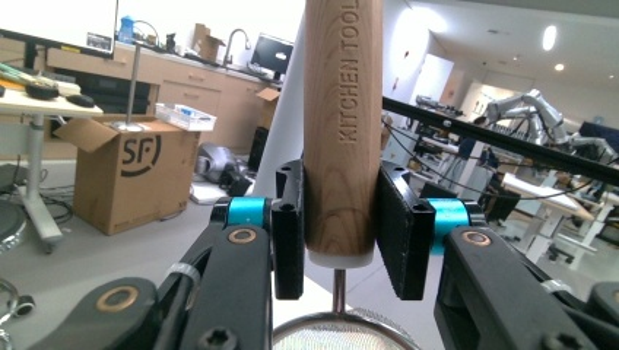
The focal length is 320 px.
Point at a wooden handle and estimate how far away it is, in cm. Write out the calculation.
Position in the image: (342, 21)
Endpoints: (304, 134), (378, 134)
Span in pixels = 378 − 304 = 74 px
True span ≈ 2.3 cm
Distance from the camera = focal length × true span ÷ span in pixels = 320 × 2.3 ÷ 74 = 9.9 cm
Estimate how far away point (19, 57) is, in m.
1.579
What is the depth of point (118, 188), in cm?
146.4
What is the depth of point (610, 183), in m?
0.712
